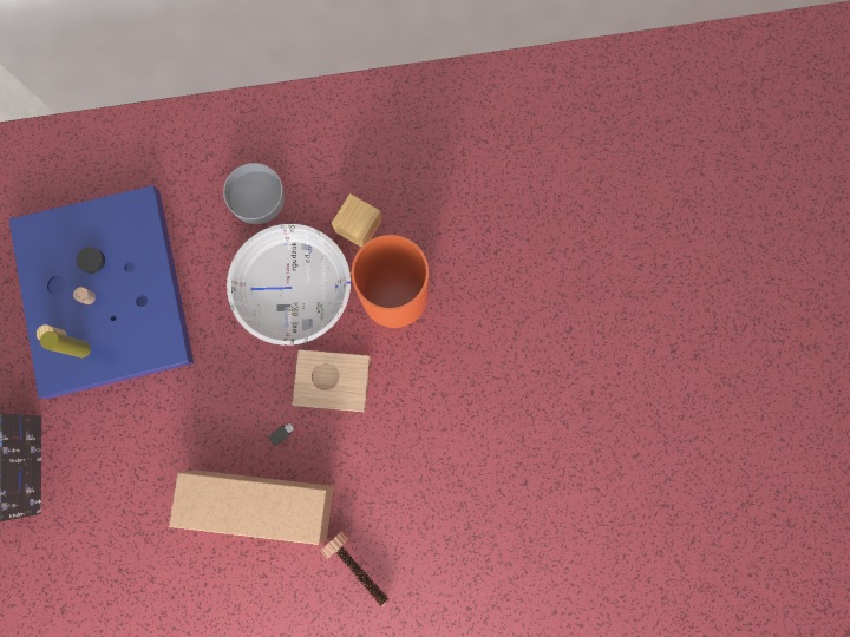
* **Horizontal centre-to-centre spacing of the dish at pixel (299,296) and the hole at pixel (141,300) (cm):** 15.0
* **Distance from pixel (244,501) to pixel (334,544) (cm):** 9.6
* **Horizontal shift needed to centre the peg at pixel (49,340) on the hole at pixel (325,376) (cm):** 24.5
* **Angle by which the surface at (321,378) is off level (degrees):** 1
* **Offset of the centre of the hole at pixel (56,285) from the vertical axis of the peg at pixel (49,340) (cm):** 7.2
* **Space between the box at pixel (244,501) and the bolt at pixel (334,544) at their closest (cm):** 0.5
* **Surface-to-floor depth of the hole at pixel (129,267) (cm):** 0.5
